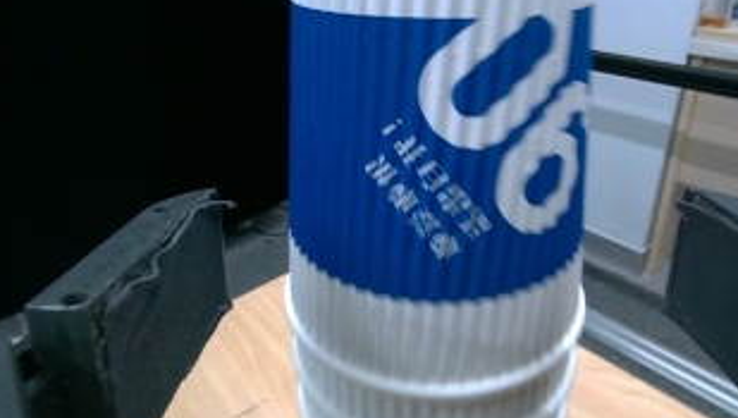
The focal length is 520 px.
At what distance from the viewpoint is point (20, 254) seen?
1.277 meters

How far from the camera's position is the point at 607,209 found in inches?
63.60

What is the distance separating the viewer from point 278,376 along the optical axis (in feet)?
1.671

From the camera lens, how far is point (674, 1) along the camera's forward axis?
1.236 metres

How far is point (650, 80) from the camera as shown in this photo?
1035 mm

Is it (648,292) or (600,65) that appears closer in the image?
(600,65)

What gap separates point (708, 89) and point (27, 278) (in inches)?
62.29

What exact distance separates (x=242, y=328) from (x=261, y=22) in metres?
1.031

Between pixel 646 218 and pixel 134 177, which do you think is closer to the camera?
pixel 134 177

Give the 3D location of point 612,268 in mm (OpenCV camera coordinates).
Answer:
(806, 197, 1674)

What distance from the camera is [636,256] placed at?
1605 mm

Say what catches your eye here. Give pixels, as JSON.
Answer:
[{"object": "blue-banded cup", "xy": [440, 168]}]

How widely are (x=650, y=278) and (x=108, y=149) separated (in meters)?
1.606

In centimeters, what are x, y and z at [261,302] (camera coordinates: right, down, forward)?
(-12.0, 10.5, 60.6)

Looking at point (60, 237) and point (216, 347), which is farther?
point (60, 237)

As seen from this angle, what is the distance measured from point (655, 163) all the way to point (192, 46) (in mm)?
1307

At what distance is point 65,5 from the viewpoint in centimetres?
110.2

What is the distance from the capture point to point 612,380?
0.481 meters
